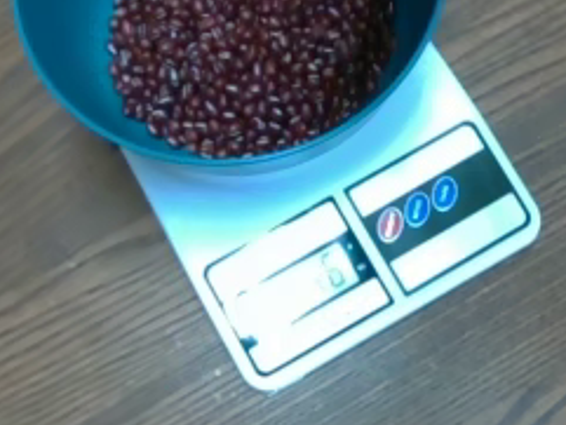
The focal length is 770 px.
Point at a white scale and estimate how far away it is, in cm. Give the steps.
Pixel: (322, 245)
Opposite edges: (191, 278), (485, 120)
Apparent size = sqrt((485 - 191)**2 + (278 - 120)**2) = 334 px
Real size ~ 15.2 cm
Distance = focal length * real size / apparent size = 770 * 15.2 / 334 = 35.0 cm
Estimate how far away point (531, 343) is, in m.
0.345
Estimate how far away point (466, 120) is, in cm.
35.3
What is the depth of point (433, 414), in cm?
33.9
